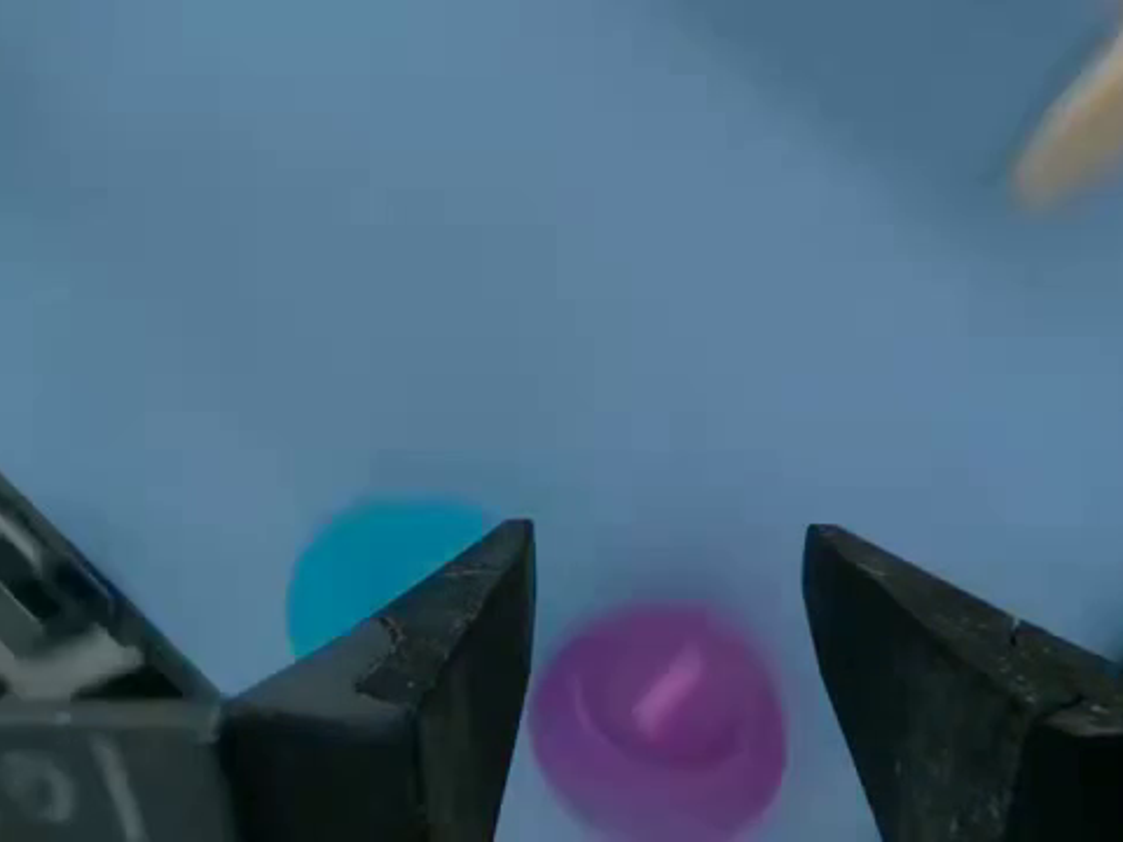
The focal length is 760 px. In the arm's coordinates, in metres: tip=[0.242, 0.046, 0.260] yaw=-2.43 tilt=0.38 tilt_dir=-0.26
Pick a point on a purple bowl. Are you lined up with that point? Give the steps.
Purple bowl: at (665, 707)
Going straight down, the gripper lands at: (743, 439)
Offset right in the picture ≈ -0.036 m
Offset up in the picture ≈ -0.133 m
Picture right, in the arm's axes = (cos(yaw), sin(yaw)) = (cos(-2.43), sin(-2.43)) = (-0.757, -0.653)
Picture up, in the arm's axes = (-sin(yaw), cos(yaw)) = (0.653, -0.757)
Move = offset right × picture right + offset up × picture up = -0.036 × (-0.757, -0.653) + (-0.133) × (0.653, -0.757) = (-0.060, 0.124) m
New position = tip + move = (0.242, 0.046) + (-0.060, 0.124) = (0.182, 0.170) m
Distance to move = √((-0.060)² + 0.124²) = 0.138 m
Lined up (within 0.02 m)? 0.138 ≥ 0.02, so no
